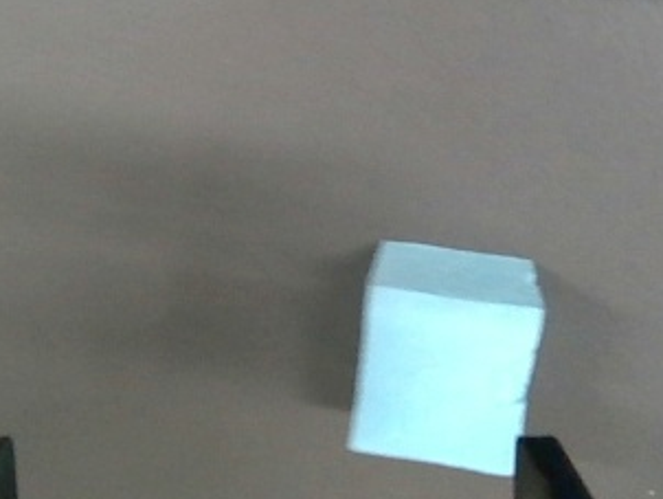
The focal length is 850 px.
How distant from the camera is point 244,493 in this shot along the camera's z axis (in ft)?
1.272

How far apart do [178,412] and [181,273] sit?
0.064 m

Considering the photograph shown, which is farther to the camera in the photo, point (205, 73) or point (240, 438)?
point (240, 438)

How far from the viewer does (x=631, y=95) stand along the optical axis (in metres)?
0.320

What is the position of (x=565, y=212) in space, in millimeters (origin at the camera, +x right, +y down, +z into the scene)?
(91, -15, 335)

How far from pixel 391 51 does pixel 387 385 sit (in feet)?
0.415

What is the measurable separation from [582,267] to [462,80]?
8.8 centimetres

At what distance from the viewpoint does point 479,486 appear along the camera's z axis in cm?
37.1

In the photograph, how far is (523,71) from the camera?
322 millimetres

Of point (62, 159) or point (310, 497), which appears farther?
point (310, 497)

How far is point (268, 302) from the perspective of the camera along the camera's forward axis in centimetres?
36.2

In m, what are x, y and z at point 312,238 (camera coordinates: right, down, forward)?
(-0.008, -0.005, 0.352)

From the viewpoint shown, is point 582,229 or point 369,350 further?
point 582,229

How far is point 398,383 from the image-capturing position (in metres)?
0.300

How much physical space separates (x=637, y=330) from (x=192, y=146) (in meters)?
0.194

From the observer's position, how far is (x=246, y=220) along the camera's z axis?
35.4cm

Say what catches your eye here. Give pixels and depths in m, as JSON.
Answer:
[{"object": "blue block", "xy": [451, 357], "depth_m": 0.295}]

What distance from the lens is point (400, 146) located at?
337 mm
